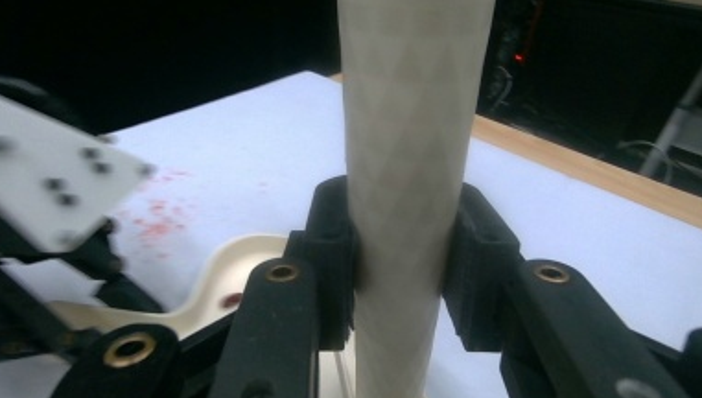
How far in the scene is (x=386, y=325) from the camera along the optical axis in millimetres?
94

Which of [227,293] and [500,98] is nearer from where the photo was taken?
[227,293]

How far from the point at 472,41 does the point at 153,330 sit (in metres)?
0.067

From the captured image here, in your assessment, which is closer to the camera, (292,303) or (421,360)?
(292,303)

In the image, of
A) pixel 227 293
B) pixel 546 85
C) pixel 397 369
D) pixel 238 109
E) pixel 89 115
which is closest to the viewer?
pixel 397 369

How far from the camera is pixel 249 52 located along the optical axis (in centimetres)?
128.2

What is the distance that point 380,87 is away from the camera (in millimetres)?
65

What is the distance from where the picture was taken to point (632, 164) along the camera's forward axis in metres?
1.521

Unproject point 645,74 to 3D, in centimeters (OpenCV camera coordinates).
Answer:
(105.2, -44.4, 139.3)

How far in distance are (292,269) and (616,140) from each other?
184.6 centimetres

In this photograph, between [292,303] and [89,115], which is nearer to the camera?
[292,303]

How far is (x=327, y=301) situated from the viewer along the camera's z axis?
0.079 m

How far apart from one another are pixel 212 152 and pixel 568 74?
171.7 centimetres

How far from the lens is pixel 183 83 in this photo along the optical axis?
3.828ft

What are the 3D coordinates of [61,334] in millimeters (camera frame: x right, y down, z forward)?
(-133, 62, 186)

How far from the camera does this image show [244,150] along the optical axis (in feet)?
1.381

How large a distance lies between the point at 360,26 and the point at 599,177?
0.455 meters

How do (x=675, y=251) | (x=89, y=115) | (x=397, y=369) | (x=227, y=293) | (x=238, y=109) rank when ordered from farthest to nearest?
(x=89, y=115)
(x=238, y=109)
(x=675, y=251)
(x=227, y=293)
(x=397, y=369)

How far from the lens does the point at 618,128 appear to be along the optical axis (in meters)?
1.536

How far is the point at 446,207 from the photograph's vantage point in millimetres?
79

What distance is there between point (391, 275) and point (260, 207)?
0.902 ft

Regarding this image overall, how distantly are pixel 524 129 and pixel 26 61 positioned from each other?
1856mm

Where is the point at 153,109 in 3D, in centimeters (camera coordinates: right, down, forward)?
(-55.5, -25.2, 113.7)
